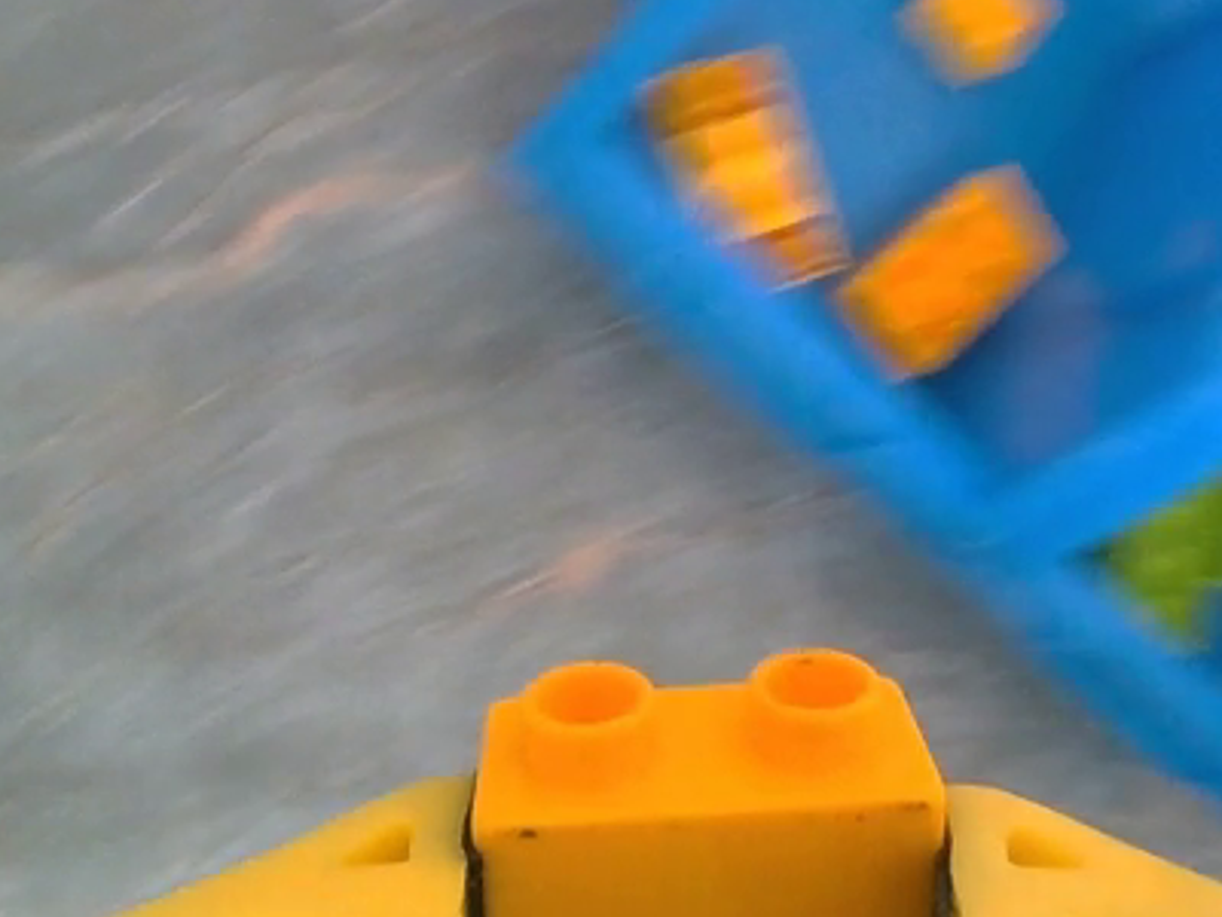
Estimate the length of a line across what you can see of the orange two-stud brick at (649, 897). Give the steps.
True size ≈ 2.8 cm
Endpoints: (484, 897), (936, 897)
Apparent size = 936 - 484 = 452 px
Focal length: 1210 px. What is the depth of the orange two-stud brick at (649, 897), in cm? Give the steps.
Distance from the camera = focal length · true size / apparent size = 1210 · 2.8 / 452 = 7.5 cm
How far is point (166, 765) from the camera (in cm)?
26.4
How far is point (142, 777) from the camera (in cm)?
26.2
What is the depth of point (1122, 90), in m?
0.408
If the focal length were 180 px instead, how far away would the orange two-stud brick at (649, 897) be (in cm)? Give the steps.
Distance from the camera = focal length · true size / apparent size = 180 · 2.8 / 452 = 1.1 cm
